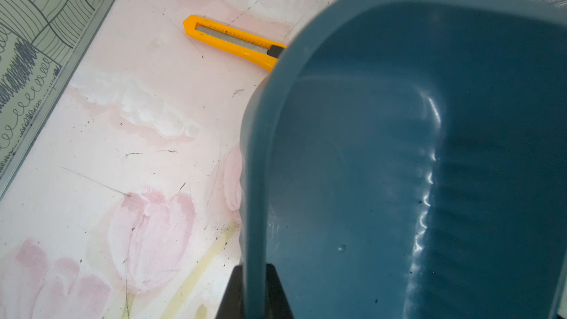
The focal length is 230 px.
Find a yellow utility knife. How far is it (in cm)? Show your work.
Position in the image: (258, 49)
Edge pixels: (227, 51), (236, 29)
Span in pixels = sqrt((236 - 227)**2 + (51 - 29)**2) = 24 px
True span ~ 2.8 cm
Distance from the camera = focal length * true span / span in pixels = 230 * 2.8 / 24 = 26.8 cm
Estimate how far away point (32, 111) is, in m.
0.287
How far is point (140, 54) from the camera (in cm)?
26.5
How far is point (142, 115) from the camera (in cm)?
25.6
